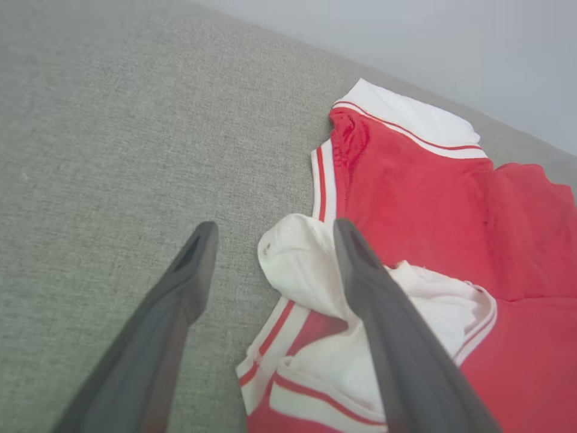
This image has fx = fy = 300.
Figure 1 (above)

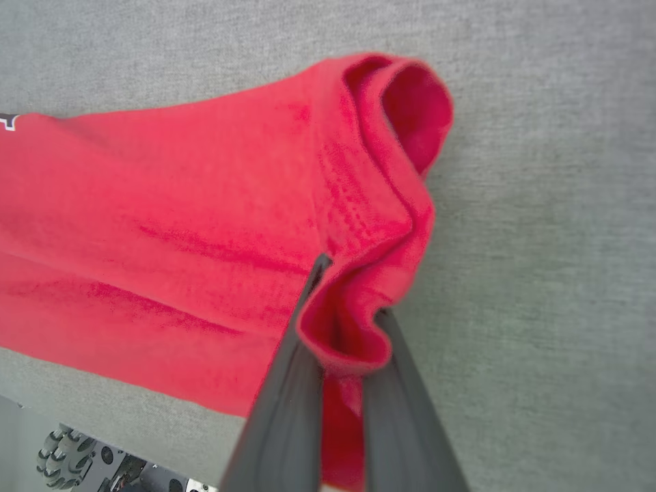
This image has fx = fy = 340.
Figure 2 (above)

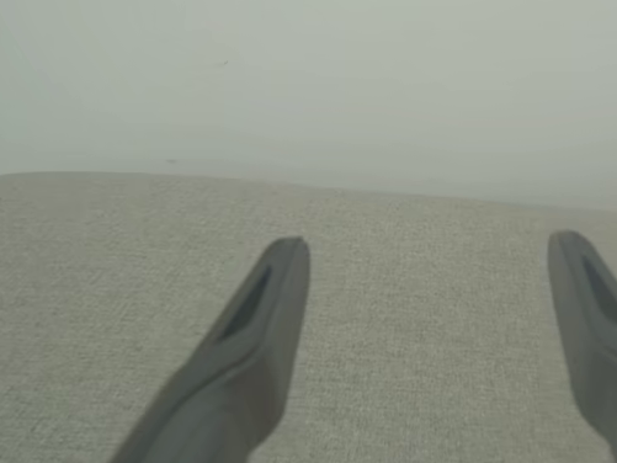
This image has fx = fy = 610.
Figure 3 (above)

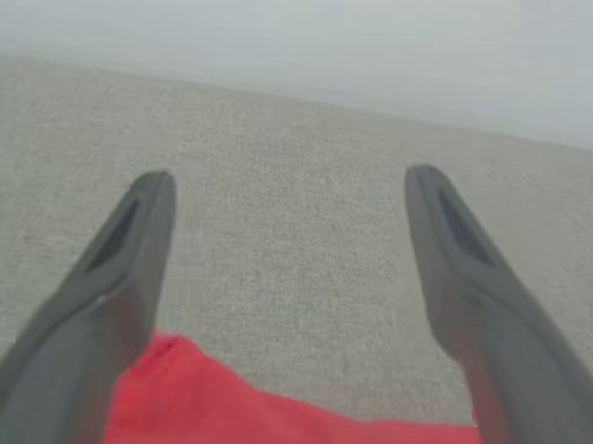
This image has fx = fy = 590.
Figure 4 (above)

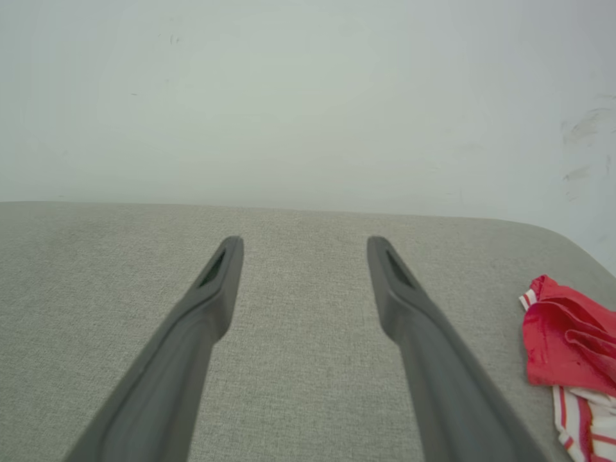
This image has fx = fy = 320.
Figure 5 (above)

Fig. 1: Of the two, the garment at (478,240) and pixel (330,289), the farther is the garment at (478,240).
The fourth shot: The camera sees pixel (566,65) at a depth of sixty-five centimetres.
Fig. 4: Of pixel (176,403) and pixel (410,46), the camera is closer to pixel (176,403).
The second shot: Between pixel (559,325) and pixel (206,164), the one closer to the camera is pixel (559,325).
